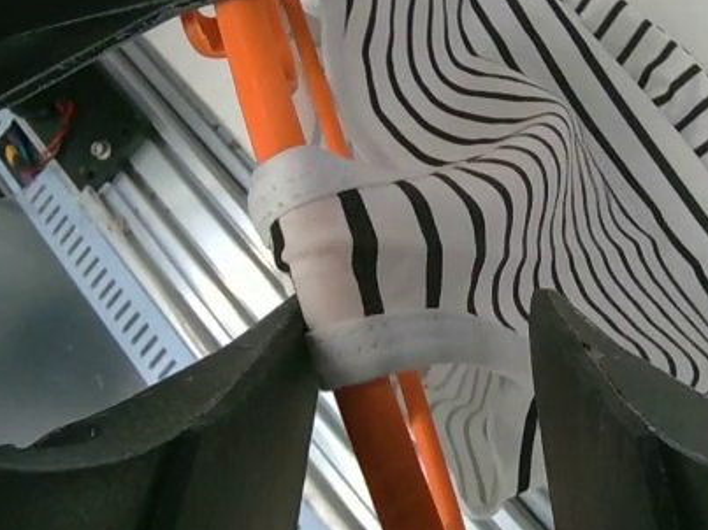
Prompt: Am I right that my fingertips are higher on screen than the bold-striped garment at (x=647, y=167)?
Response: no

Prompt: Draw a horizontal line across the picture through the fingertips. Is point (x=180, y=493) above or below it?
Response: below

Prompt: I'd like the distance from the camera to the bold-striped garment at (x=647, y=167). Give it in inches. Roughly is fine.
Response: 14 inches

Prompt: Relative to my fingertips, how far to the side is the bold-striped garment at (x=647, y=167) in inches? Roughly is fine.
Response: right: 4 inches

